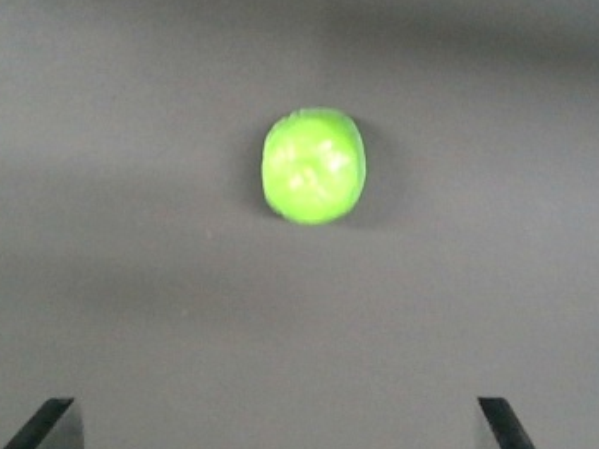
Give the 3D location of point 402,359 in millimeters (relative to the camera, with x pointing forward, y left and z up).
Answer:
(496, -76, -99)

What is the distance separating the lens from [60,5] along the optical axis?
0.45m

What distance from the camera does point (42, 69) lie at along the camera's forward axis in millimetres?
463

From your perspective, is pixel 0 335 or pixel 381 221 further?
pixel 0 335

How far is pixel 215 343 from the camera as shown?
500 millimetres

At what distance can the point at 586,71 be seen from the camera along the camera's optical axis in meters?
0.45

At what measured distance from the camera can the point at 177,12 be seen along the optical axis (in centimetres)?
45.1

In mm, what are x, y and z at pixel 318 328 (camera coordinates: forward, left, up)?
(494, -14, -76)

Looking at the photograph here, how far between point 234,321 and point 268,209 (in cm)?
8.8

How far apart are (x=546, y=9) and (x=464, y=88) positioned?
0.249ft

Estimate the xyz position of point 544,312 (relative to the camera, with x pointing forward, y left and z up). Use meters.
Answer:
(0.484, -0.178, -0.064)

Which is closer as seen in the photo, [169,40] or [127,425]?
[169,40]

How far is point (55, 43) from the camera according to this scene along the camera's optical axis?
45.9cm

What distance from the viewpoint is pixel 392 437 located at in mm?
510

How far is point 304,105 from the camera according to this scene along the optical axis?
46.0cm

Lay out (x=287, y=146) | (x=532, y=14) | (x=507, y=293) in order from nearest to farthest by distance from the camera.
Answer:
1. (x=287, y=146)
2. (x=532, y=14)
3. (x=507, y=293)

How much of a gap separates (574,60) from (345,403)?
0.30 metres

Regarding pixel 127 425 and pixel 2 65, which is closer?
pixel 2 65

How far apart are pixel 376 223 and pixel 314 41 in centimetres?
13.5

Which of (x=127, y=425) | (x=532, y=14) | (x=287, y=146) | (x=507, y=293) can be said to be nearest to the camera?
(x=287, y=146)

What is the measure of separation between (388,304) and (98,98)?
255mm

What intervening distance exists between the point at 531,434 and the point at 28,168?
420mm

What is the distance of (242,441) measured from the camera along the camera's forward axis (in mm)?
516
